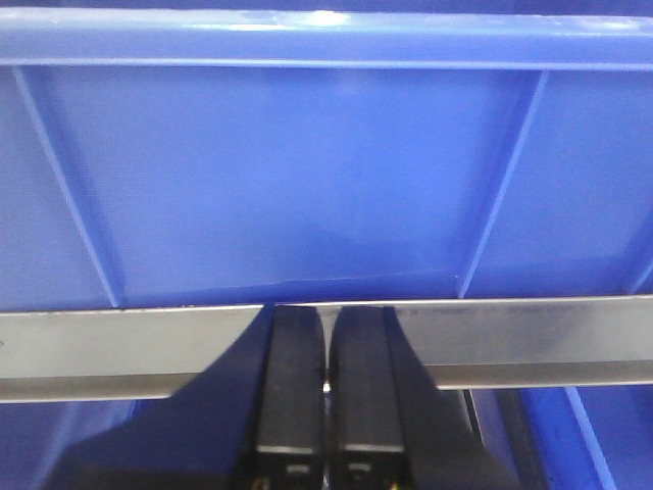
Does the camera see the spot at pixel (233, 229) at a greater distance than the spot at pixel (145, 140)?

yes

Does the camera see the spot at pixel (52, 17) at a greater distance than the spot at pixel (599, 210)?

no

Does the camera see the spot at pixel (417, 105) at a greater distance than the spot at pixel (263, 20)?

yes

